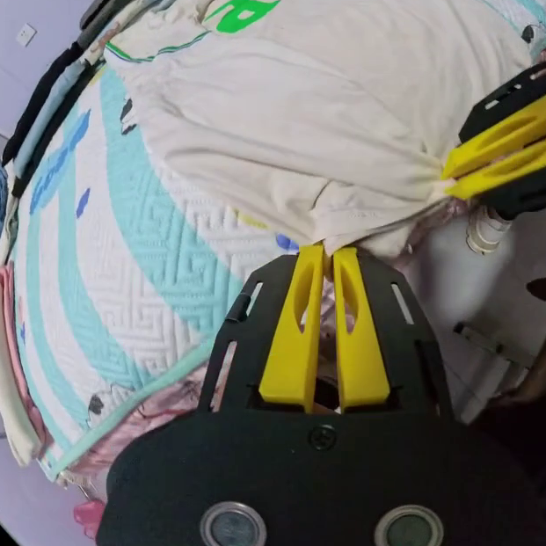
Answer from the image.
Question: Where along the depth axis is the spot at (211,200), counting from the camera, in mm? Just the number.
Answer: 185

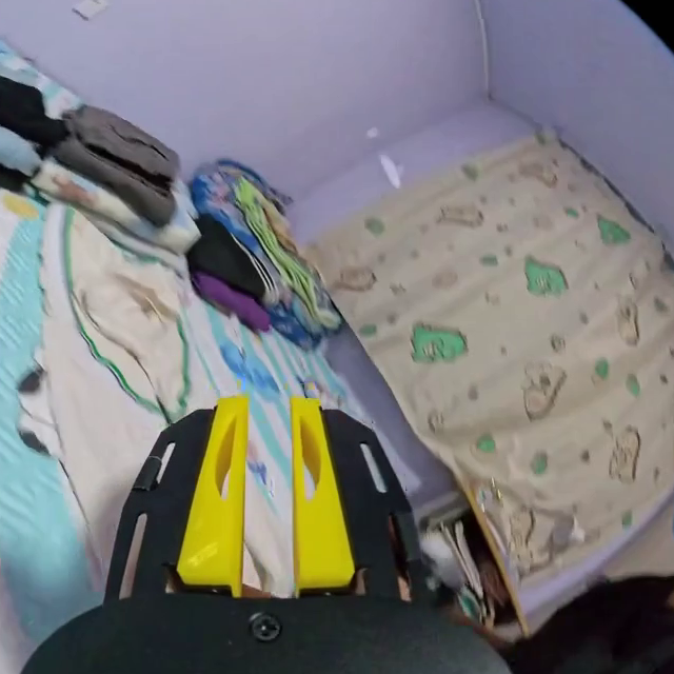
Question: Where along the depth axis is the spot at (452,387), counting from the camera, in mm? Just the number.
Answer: 1233

